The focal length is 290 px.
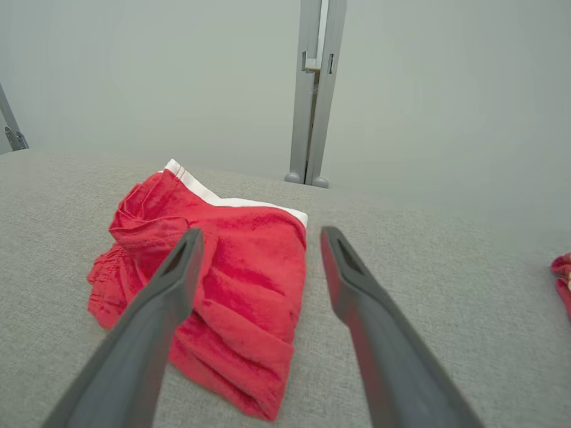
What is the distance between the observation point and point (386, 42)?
54.1 cm

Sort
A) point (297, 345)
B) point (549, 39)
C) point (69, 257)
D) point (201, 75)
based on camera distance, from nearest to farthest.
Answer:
point (297, 345), point (69, 257), point (549, 39), point (201, 75)

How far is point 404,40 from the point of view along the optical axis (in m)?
0.53

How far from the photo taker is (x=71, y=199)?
333 millimetres

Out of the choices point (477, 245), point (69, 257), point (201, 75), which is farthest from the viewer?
point (201, 75)

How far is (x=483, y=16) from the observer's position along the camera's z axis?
1.608 ft

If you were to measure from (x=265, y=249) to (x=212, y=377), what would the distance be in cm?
9.9

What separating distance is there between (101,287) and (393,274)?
0.24 meters

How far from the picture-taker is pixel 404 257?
292mm

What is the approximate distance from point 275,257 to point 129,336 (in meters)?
0.17

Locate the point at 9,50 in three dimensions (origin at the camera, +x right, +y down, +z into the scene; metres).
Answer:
(-0.808, -0.486, 0.743)

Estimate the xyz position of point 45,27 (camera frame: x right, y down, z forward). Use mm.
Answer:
(-625, -493, 675)

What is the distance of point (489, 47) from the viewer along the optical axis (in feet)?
1.68

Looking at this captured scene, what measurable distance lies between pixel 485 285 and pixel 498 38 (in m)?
0.45

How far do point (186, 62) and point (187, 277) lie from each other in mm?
693

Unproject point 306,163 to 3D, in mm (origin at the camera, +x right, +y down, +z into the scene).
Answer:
(51, -123, 723)

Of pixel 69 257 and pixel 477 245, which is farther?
pixel 477 245

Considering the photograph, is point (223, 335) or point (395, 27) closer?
point (223, 335)

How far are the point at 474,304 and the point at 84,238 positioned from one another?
0.36m

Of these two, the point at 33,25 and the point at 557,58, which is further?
the point at 33,25

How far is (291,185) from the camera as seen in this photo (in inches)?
16.22

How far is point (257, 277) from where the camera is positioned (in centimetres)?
21.3

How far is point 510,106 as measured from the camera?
1.798ft
